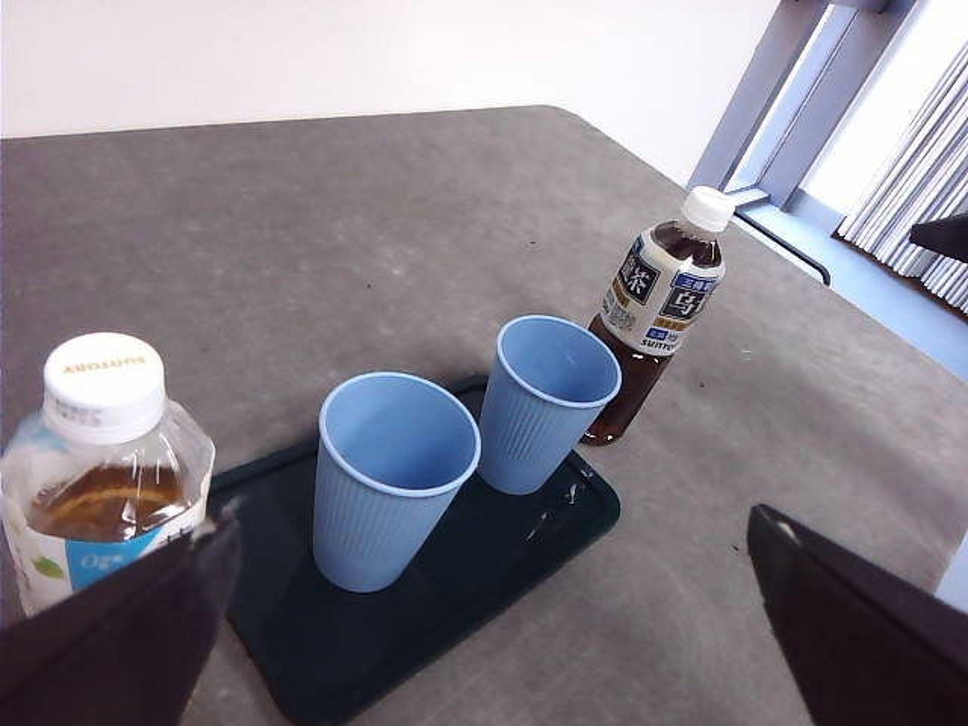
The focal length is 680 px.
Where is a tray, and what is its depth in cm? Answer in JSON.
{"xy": [330, 649], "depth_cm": 35.9}
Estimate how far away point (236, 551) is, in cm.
12.3
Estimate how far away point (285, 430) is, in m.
0.456
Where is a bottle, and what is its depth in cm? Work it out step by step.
Location: (670, 273)
Opposite edges: (608, 290), (684, 337)
Apparent size = √((684 - 608)² + (337 - 290)²) = 89 px
Actual size ≈ 6.1 cm
Distance from the camera = focal length · actual size / apparent size = 680 · 6.1 / 89 = 46.6 cm
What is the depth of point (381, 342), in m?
0.549
